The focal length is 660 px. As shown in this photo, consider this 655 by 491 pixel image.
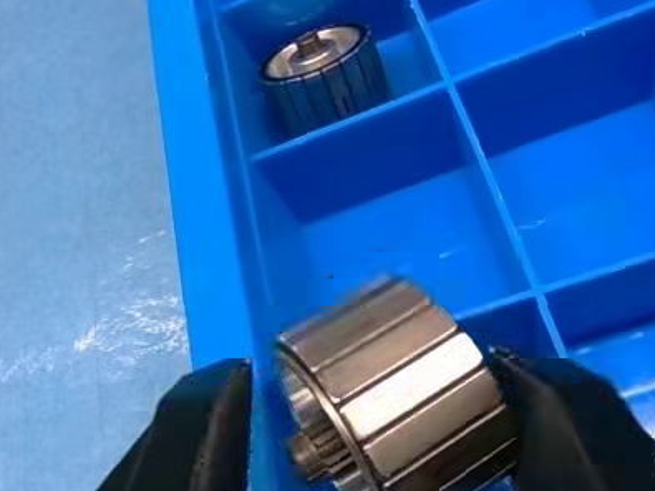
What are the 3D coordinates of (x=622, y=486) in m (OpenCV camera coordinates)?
(0.031, 0.025, 0.067)

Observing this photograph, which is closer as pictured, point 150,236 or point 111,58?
point 150,236

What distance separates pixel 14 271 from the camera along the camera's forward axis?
0.219m

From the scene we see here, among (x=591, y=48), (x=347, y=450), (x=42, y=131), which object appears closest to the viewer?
(x=347, y=450)

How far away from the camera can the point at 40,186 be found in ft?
0.765

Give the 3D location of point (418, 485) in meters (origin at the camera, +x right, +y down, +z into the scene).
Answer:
(0.013, 0.033, 0.089)

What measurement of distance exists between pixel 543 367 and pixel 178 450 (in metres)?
0.051

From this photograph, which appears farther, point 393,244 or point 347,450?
point 393,244

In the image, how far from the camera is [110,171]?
22.7 cm

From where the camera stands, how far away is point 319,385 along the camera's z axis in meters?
0.097

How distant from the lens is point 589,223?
163 millimetres

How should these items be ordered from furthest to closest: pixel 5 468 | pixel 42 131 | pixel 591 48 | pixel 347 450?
pixel 42 131 → pixel 5 468 → pixel 591 48 → pixel 347 450

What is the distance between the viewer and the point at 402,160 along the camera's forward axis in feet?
0.563

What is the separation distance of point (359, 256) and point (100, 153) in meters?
0.110

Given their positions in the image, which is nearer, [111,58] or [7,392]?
[7,392]

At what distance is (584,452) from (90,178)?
0.198m

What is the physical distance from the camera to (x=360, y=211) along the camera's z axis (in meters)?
0.185

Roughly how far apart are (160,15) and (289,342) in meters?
0.103

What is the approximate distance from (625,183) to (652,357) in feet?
0.148

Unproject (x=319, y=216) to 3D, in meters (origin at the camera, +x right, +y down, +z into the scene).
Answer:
(-0.003, -0.008, 0.187)

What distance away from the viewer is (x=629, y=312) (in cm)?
14.2

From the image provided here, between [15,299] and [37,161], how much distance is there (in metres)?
0.056

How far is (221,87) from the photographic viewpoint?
0.522 feet
